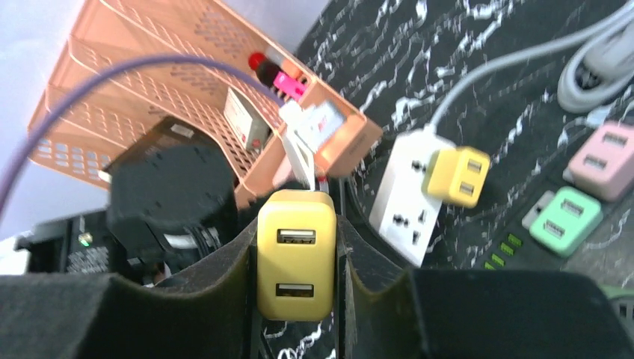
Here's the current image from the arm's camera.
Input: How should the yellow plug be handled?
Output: Grip it firmly by its plastic body rather than pulling on its cord.
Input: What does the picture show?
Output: A gripper holds a yellow plug above a dark marbled surface with a white power strip, colored plugs, cables and an orange slatted basket.
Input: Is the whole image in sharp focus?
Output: No, parts are blurry.
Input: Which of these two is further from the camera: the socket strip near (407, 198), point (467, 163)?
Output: The socket strip near (407, 198).
